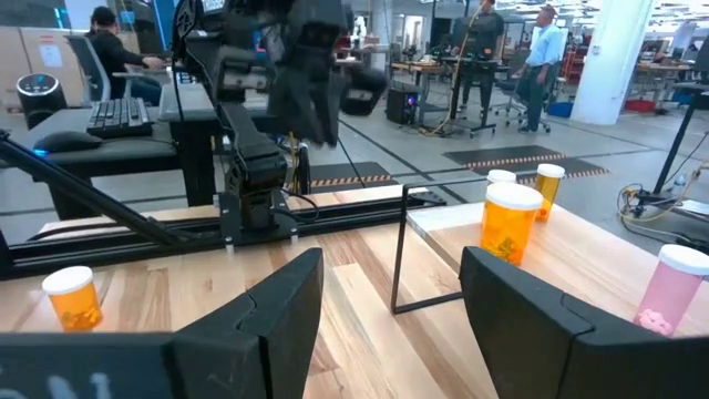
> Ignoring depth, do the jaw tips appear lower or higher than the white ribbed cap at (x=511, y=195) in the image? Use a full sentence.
The jaw tips are lower in the image.
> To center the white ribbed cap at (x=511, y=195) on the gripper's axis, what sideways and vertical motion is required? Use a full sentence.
To line the gripper up with the white ribbed cap at (x=511, y=195) in its own frame, it should move 118 millimetres to the right and 47 millimetres down.
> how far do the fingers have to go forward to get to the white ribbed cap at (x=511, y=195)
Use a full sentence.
Moving straight along its axis, the tool tip reaches the level of the white ribbed cap at (x=511, y=195) after 190 millimetres.
